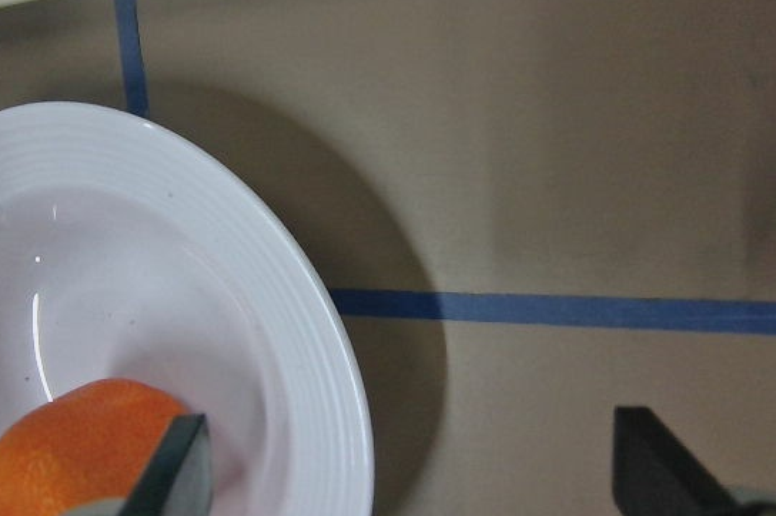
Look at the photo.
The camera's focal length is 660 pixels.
Question: Considering only horizontal position, should the plate located at (80, 248) be moved right or left to be centred in the frame?
Answer: right

Question: can you tell me if the plate located at (80, 248) is down or up from the orange located at (80, 449) in the picture?
Answer: up

Question: Which horizontal side of the orange located at (80, 449) does the robot's hand occupy in the photo?
Answer: right

Question: Does a forward translation of 11 cm carry the gripper's fingertips past the point level with the orange located at (80, 449)?
Answer: yes

